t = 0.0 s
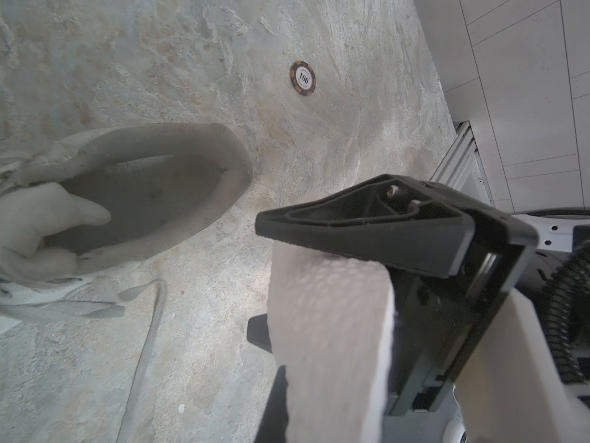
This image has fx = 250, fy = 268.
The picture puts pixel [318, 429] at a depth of 6.0 cm.
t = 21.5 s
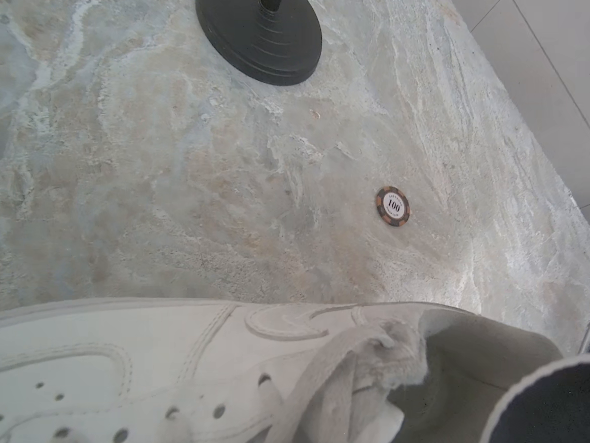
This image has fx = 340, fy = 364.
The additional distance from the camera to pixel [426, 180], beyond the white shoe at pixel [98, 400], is 23.1 cm.
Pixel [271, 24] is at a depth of 33.1 cm.
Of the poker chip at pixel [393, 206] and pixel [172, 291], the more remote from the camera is the poker chip at pixel [393, 206].
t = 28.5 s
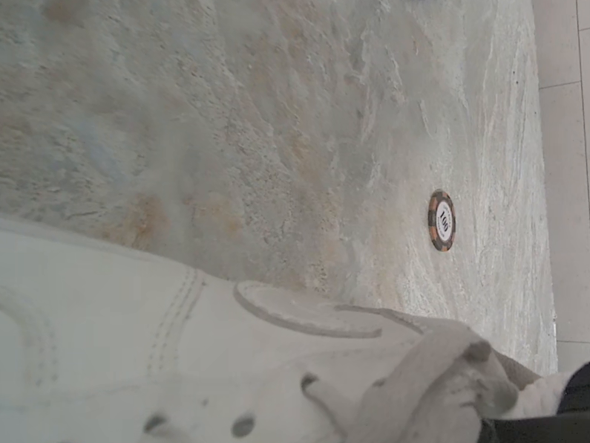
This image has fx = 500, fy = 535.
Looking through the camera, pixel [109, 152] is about 16.4 cm away.
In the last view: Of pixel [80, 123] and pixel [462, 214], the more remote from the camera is pixel [462, 214].
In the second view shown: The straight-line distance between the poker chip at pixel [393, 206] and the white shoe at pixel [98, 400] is 27.4 cm.
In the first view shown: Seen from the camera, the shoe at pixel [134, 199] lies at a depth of 23.1 cm.
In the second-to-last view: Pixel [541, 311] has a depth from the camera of 36.7 cm.
